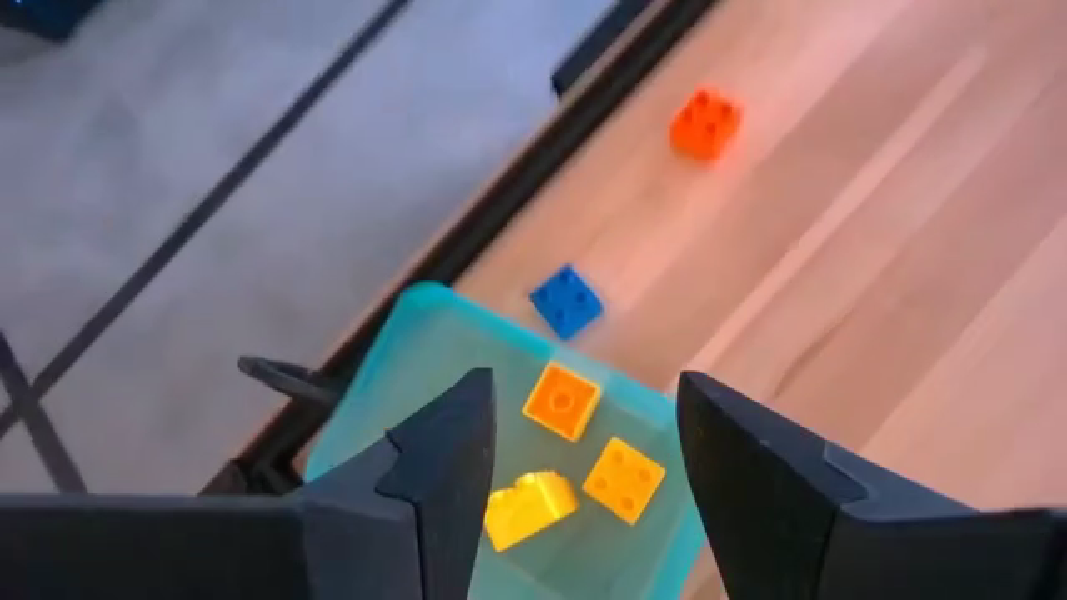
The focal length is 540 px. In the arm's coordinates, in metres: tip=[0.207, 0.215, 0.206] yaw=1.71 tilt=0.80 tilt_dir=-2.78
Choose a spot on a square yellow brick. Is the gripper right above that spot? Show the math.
Square yellow brick: pixel (624, 477)
Going straight down, the gripper lands at: (640, 489)
Gap right in the image ≈ -0.008 m
Gap up in the image ≈ 0.006 m
Image right, in the arm's axes = (cos(yaw), sin(yaw)) = (cos(1.71), sin(1.71)) = (-0.139, 0.990)
Image up, in the arm's axes = (-sin(yaw), cos(yaw)) = (-0.990, -0.139)
Move = gap right · image right + gap up · image up = -0.008 · (-0.139, 0.990) + 0.006 · (-0.990, -0.139) = (-0.005, -0.009) m
New position = tip + move = (0.207, 0.215) + (-0.005, -0.009) = (0.202, 0.206) m
Length of the move = √((-0.005)² + (-0.009)²) = 0.010 m
Lined up (within 0.02 m)? 0.010 < 0.02, so yes
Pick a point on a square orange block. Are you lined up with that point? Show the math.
Square orange block: pixel (564, 397)
Going straight down, the gripper lands at: (640, 489)
Gap right in the image ≈ -0.038 m
Gap up in the image ≈ 0.049 m
Image right, in the arm's axes = (cos(yaw), sin(yaw)) = (cos(1.71), sin(1.71)) = (-0.139, 0.990)
Image up, in the arm's axes = (-sin(yaw), cos(yaw)) = (-0.990, -0.139)
Move = gap right · image right + gap up · image up = -0.038 · (-0.139, 0.990) + 0.049 · (-0.990, -0.139) = (-0.043, -0.044) m
New position = tip + move = (0.207, 0.215) + (-0.043, -0.044) = (0.164, 0.171) m
Length of the move = √((-0.043)² + (-0.044)²) = 0.062 m
Lined up (within 0.02 m)? 0.062 ≥ 0.02, so no
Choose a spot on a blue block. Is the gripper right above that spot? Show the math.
Blue block: pixel (564, 300)
Going straight down, the gripper lands at: (640, 489)
Gap right in the image ≈ -0.036 m
Gap up in the image ≈ 0.105 m
Image right, in the arm's axes = (cos(yaw), sin(yaw)) = (cos(1.71), sin(1.71)) = (-0.139, 0.990)
Image up, in the arm's axes = (-sin(yaw), cos(yaw)) = (-0.990, -0.139)
Move = gap right · image right + gap up · image up = -0.036 · (-0.139, 0.990) + 0.105 · (-0.990, -0.139) = (-0.099, -0.050) m
New position = tip + move = (0.207, 0.215) + (-0.099, -0.050) = (0.108, 0.165) m
Length of the move = √((-0.099)² + (-0.050)²) = 0.111 m
Lined up (within 0.02 m)? 0.111 ≥ 0.02, so no
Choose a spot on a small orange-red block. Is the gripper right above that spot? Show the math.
Small orange-red block: pixel (706, 125)
Going straight down, the gripper lands at: (640, 489)
Gap right in the image ≈ 0.056 m
Gap up in the image ≈ 0.208 m
Image right, in the arm's axes = (cos(yaw), sin(yaw)) = (cos(1.71), sin(1.71)) = (-0.139, 0.990)
Image up, in the arm's axes = (-sin(yaw), cos(yaw)) = (-0.990, -0.139)
Move = gap right · image right + gap up · image up = 0.056 · (-0.139, 0.990) + 0.208 · (-0.990, -0.139) = (-0.214, 0.027) m
New position = tip + move = (0.207, 0.215) + (-0.214, 0.027) = (-0.007, 0.242) m
Length of the move = √((-0.214)² + 0.027²) = 0.216 m
Lined up (within 0.02 m)? 0.216 ≥ 0.02, so no
